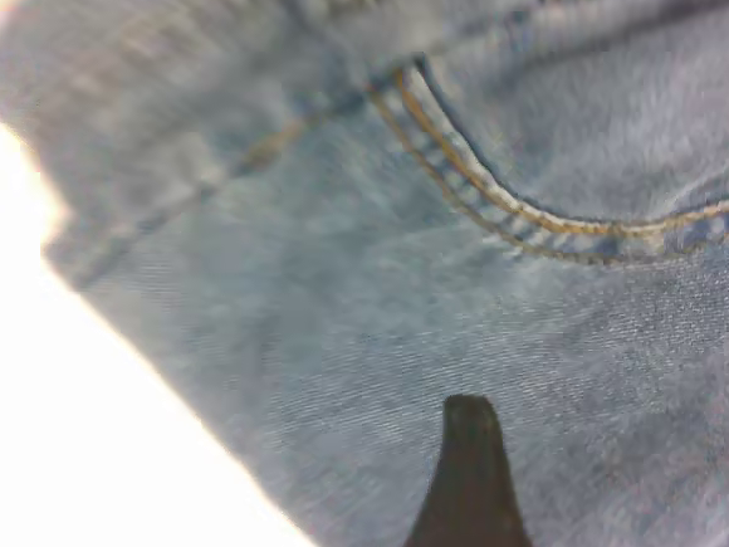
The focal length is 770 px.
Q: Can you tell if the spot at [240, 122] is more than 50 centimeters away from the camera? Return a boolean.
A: false
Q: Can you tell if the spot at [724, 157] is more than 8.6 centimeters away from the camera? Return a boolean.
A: true
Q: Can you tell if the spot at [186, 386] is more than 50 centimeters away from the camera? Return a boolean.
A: false
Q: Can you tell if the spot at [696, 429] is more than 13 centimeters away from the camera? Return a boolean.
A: true
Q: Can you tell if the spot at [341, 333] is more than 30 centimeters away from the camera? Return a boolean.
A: false
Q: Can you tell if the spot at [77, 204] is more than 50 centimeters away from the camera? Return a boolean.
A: false
